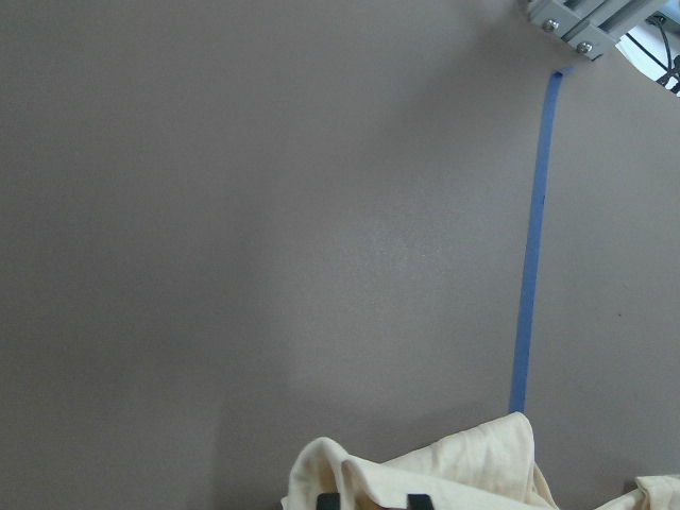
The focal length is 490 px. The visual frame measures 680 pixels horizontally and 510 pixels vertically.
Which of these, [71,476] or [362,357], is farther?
[362,357]

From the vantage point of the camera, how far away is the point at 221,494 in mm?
198

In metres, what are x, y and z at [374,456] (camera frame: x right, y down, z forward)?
(0.016, 0.091, 0.227)

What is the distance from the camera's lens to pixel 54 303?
7.61 inches

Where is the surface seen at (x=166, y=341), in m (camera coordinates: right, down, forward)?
(-0.072, 0.035, 0.206)

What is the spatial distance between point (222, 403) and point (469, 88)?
0.239 metres

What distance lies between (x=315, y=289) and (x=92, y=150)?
11.6 cm

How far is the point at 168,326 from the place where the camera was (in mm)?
207

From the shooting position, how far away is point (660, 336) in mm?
324

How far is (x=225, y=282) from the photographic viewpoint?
222 mm

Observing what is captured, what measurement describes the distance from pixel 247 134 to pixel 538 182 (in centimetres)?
18.8

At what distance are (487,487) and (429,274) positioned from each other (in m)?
0.106

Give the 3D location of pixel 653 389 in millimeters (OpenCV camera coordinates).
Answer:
(197, 83, 309)

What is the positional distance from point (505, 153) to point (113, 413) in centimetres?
26.0

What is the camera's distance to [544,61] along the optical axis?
351mm

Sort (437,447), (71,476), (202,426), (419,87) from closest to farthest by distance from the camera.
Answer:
(71,476)
(202,426)
(437,447)
(419,87)

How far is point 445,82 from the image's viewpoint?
1.011 feet

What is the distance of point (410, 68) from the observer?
299mm

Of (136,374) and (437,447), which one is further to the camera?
(437,447)

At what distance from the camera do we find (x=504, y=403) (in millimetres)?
263

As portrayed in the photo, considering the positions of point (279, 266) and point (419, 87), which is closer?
point (279, 266)

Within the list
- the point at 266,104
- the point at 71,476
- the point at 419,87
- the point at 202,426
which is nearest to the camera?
the point at 71,476

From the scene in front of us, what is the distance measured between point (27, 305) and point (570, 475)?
0.903 ft
